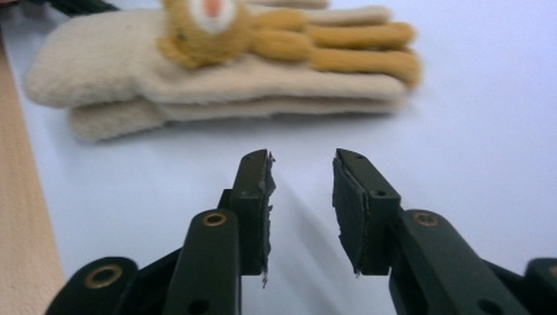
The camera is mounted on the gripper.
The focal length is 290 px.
Operator: Tell me the distance from the camera to the surface at <15, 154>.
(1) 0.165 m (2) 0.655 m (3) 0.328 m
Robot: (1)
Operator: Note to self: check how much farther the surface at <390, 159> is from the camera than the surface at <290, 272>.
(1) 0.050 m (2) 0.026 m
Robot: (2)
Operator: How far is the surface at <184, 70> away from the surface at <290, 272>?
(1) 0.047 m (2) 0.106 m (3) 0.070 m (4) 0.160 m
Robot: (2)
Operator: What distance is the surface at <255, 289> from the camera at?
(1) 0.081 m (2) 0.123 m
Robot: (2)
Operator: Give me the depth of the surface at <184, 70>.
(1) 0.137 m (2) 0.063 m
Robot: (1)
Operator: Distance of the surface at <229, 25> from the lens?
(1) 0.128 m (2) 0.225 m
Robot: (1)
